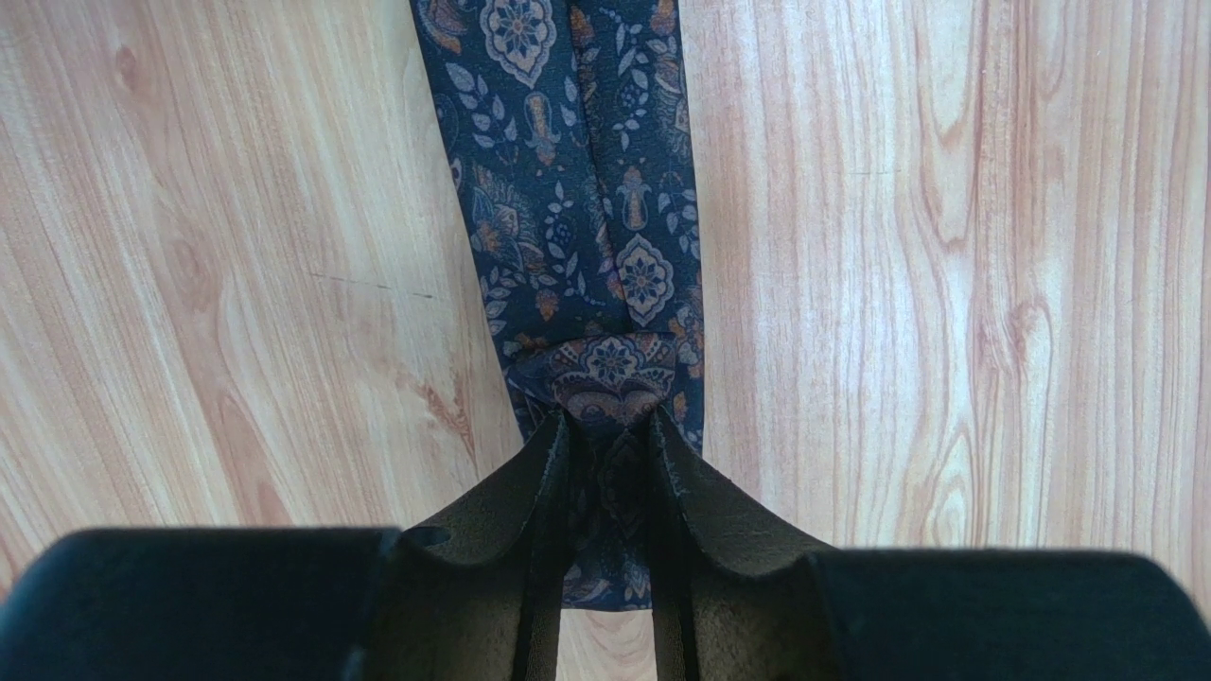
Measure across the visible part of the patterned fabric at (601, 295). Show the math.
True span ≈ 5.1 cm
Edge pixels: (486, 309), (700, 283)
Span in the image = √((700 - 486)² + (309 - 283)²) = 216 px
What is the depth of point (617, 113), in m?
0.134
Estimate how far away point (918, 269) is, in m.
0.145
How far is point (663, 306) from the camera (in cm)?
14.6
